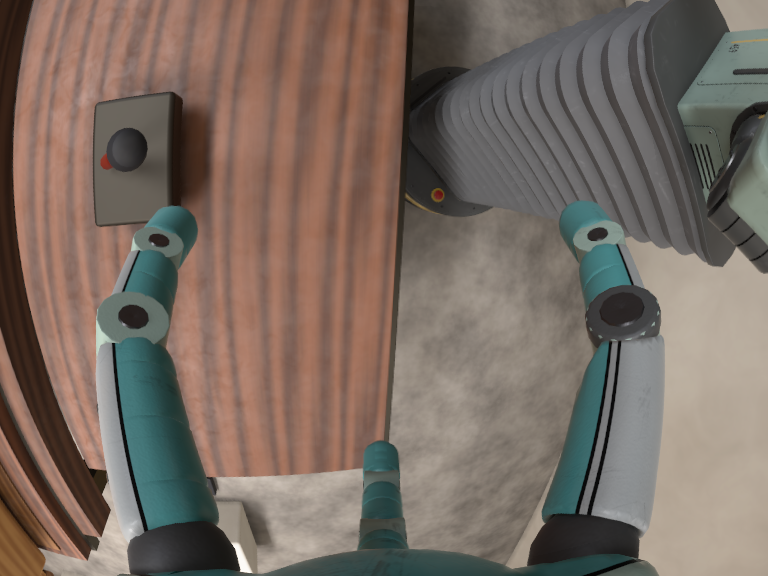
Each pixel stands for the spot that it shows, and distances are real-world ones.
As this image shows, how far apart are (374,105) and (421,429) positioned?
1.69 m

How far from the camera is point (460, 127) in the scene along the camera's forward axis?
76.5cm

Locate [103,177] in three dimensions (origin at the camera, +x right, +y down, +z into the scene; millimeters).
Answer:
(-383, -151, 371)

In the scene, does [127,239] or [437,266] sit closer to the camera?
[127,239]

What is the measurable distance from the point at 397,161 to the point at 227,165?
0.26 meters

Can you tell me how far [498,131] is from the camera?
2.116 ft

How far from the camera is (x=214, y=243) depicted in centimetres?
51.2

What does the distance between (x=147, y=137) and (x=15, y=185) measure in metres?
0.33

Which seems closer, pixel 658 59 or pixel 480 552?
pixel 658 59

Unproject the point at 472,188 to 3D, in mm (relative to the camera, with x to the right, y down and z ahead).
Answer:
(262, -295, 1019)

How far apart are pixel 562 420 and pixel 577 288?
97.3cm

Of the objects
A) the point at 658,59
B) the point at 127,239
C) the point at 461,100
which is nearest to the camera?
the point at 658,59

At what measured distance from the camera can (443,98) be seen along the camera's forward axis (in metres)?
0.83

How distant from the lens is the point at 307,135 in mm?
500

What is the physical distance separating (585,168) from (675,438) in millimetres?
1794

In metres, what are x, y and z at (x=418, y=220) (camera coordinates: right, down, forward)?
(0.142, -0.279, 1.465)

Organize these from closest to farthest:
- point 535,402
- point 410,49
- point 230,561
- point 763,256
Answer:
point 230,561 < point 763,256 < point 410,49 < point 535,402

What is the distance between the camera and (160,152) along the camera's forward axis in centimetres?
38.7

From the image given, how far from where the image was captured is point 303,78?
470 millimetres

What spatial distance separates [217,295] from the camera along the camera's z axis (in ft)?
1.76

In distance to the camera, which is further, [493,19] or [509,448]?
[509,448]

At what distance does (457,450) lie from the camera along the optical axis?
6.388 ft

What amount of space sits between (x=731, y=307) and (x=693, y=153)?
148.5 cm
